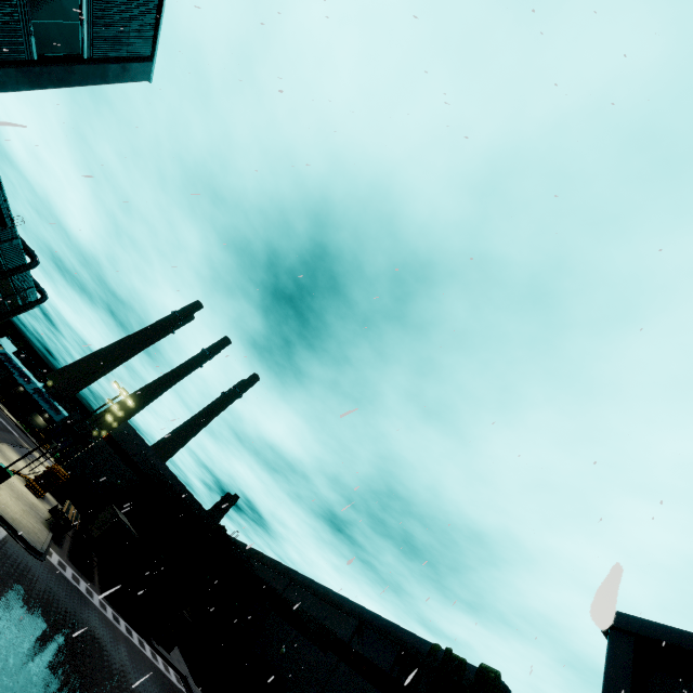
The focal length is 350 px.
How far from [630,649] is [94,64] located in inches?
1272

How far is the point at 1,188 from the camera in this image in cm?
3578

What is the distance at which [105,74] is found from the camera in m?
13.0

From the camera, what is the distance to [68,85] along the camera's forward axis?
12445 mm

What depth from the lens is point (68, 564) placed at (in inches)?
1035

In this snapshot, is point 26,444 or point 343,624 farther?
point 26,444

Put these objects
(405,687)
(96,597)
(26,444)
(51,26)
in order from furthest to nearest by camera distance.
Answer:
1. (26,444)
2. (96,597)
3. (405,687)
4. (51,26)

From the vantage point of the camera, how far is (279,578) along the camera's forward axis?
35312 mm

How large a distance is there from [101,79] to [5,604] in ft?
69.2

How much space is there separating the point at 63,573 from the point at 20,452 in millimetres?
35535

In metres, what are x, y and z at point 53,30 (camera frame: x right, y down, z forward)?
(-9.29, -10.01, 10.98)

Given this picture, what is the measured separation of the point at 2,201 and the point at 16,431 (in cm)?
5454

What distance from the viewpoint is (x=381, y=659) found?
22062mm

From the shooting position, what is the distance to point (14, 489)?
28.7m

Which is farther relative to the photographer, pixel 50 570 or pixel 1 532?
pixel 50 570

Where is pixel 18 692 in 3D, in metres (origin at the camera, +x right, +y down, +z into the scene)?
(-10.13, 10.70, 10.72)

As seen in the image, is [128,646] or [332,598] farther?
[332,598]

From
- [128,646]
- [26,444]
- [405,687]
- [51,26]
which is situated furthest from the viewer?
[26,444]

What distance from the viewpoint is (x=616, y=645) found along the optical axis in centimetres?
1592

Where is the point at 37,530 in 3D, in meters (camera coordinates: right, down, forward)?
(-22.33, 13.26, 25.03)

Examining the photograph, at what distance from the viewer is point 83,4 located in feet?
35.3

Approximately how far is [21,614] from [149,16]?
2401 centimetres

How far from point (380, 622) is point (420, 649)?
390cm
